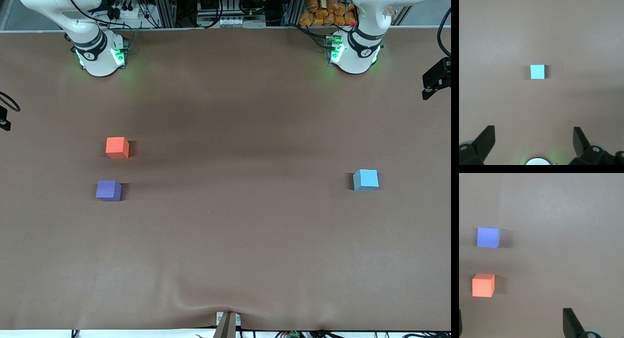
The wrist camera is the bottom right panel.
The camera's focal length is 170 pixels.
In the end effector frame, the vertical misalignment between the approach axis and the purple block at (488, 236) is 5.4 centimeters up.
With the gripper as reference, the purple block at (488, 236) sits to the left.
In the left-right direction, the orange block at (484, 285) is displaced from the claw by 11.4 centimeters to the left.
